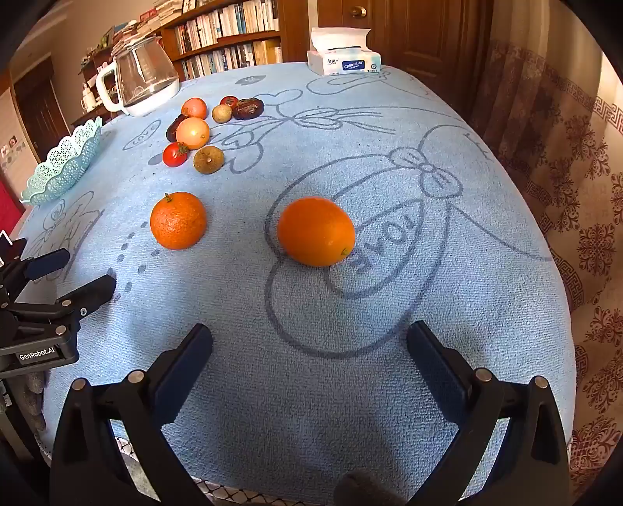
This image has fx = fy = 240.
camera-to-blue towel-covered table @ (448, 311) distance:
110 mm
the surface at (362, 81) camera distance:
324 mm
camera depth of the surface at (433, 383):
76 mm
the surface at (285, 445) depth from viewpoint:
78 mm
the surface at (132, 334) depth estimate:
108 mm
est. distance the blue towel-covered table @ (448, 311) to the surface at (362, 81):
393 mm
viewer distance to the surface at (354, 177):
177 mm
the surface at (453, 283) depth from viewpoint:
119 mm
